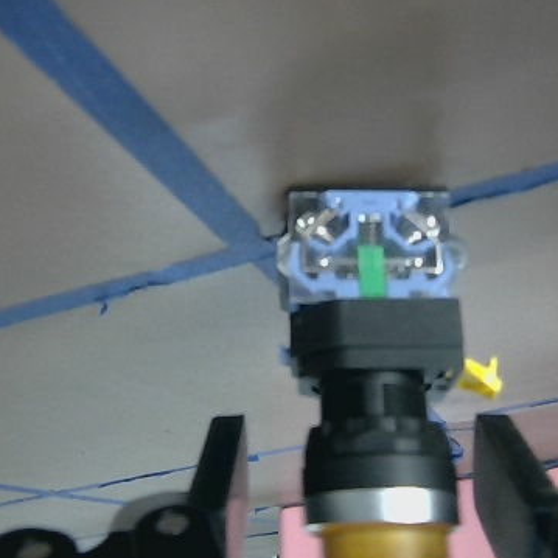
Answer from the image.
What's the straight-line gap from fingertip to the button near (372, 362) in millimeters? -> ~33 millimeters
